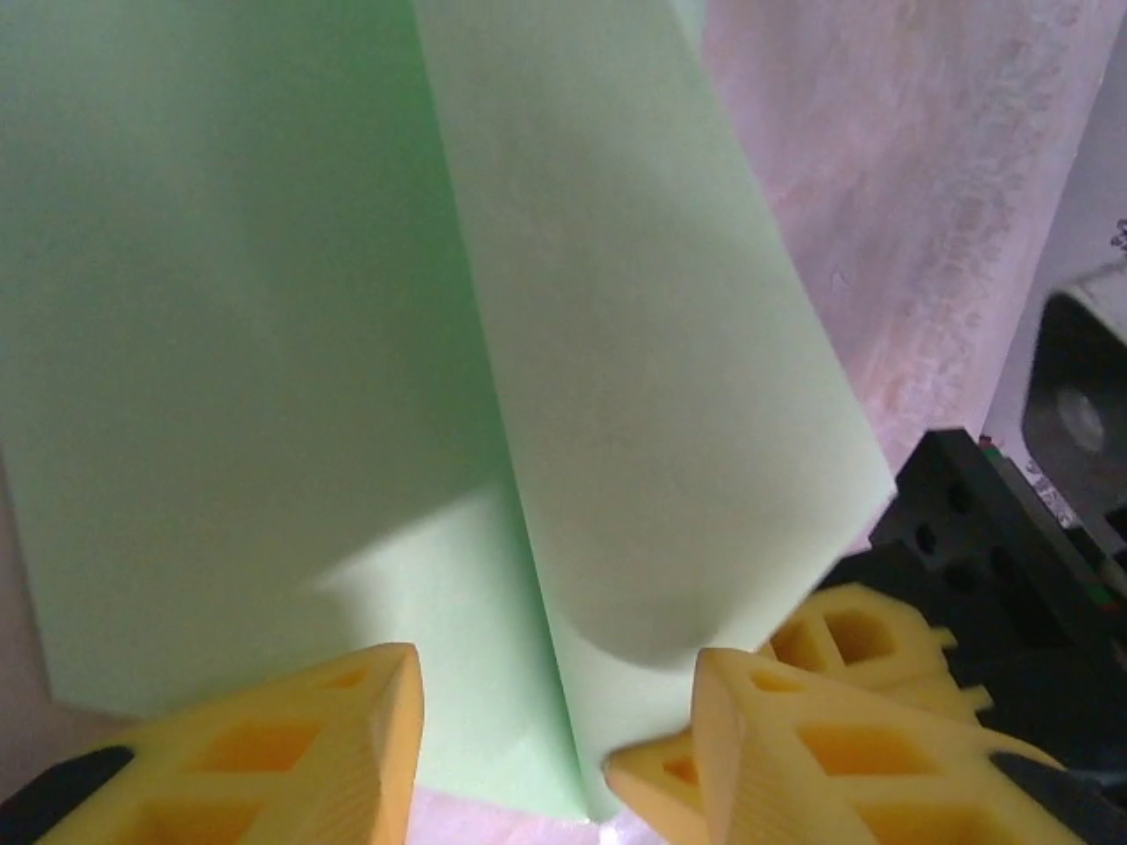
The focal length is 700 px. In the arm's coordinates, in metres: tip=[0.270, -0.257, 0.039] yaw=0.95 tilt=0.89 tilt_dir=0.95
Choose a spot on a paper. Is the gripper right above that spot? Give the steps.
Paper: pixel (256, 456)
Where the gripper would land: (435, 604)
Gap right in the picture ≈ -0.023 m
Gap up in the picture ≈ 0.035 m
Picture right, in the arm's axes = (cos(yaw), sin(yaw)) = (cos(0.95), sin(0.95)) = (0.582, 0.813)
Picture up, in the arm's axes = (-sin(yaw), cos(yaw)) = (-0.813, 0.582)
Move = gap right × picture right + gap up × picture up = -0.023 × (0.582, 0.813) + 0.035 × (-0.813, 0.582) = (-0.042, 0.002) m
Target = tip + move = (0.270, -0.257) + (-0.042, 0.002) = (0.228, -0.255) m
Distance to move = √((-0.042)² + 0.002²) = 0.042 m
Lined up (within 0.02 m)? 0.042 ≥ 0.02, so no
